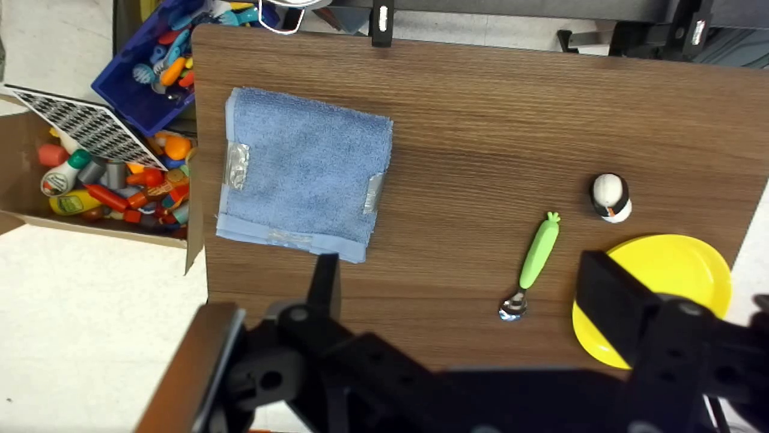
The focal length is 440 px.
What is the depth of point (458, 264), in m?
0.528
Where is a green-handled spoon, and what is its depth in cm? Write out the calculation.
Position in the image: (539, 252)
Opposite edges: (506, 321), (558, 213)
Apparent size = √((558 − 506)² + (321 − 213)²) = 120 px
True size ≈ 15.1 cm
Distance from the camera = focal length × true size ÷ apparent size = 440 × 15.1 ÷ 120 = 55.4 cm
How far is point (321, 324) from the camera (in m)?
0.109
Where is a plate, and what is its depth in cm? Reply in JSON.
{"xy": [678, 265], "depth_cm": 52.1}
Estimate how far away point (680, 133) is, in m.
0.471
